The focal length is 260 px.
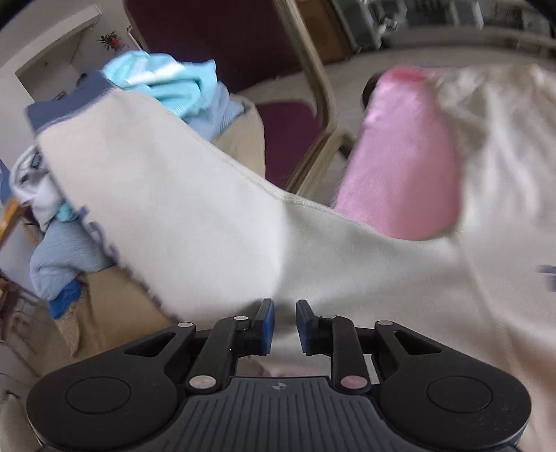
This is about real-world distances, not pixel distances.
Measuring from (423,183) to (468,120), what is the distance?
0.401ft

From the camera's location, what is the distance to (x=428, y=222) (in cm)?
18.5

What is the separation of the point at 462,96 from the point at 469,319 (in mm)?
303

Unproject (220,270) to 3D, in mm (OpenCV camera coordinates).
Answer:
(-39, 16, 166)

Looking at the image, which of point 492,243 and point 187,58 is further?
point 187,58

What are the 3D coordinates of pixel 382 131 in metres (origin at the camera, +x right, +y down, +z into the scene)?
(0.125, -0.140, 0.279)

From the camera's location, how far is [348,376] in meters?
0.064

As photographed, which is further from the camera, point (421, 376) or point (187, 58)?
point (187, 58)

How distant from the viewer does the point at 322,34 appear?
1506 millimetres

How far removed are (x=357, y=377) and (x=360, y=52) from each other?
237.1cm

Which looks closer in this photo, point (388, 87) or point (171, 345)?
point (171, 345)

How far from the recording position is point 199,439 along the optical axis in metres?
0.041

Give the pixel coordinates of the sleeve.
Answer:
(146, 195)

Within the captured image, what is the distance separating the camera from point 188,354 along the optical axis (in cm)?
8.5

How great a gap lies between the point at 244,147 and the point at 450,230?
0.639ft

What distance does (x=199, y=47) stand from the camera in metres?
0.359

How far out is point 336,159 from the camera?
11.58 inches

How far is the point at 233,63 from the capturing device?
361 mm
